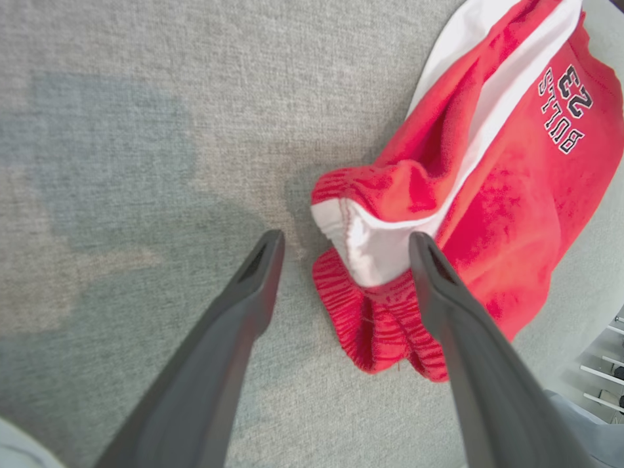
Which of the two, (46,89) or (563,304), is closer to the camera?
(46,89)

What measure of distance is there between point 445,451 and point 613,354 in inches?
104.10

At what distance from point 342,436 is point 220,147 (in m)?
0.168

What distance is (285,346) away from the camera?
149 mm

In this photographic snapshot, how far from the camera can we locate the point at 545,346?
322mm

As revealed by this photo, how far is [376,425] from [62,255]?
185 millimetres

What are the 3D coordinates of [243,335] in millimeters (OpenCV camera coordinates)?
(-16, 24, 79)

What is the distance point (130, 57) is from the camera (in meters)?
0.102

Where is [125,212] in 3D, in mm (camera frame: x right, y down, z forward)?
(-61, -7, 109)

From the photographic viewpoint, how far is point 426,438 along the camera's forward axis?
0.755 feet

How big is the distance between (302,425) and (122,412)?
0.085 m

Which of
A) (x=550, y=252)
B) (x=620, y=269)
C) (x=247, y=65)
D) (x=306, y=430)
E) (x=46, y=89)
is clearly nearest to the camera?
(x=46, y=89)

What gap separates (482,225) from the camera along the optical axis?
0.163 metres

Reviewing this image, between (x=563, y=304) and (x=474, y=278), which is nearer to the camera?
(x=474, y=278)

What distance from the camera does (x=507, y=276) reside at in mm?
177

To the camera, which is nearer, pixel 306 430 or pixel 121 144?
pixel 121 144

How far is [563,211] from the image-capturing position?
0.218m

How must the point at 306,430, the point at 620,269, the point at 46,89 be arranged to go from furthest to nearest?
1. the point at 620,269
2. the point at 306,430
3. the point at 46,89

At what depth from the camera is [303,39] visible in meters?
0.128

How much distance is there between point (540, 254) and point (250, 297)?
184 millimetres

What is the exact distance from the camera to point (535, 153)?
200mm

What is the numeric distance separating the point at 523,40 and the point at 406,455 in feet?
0.921

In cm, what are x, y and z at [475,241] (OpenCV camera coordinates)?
(8.5, 0.4, 16.1)
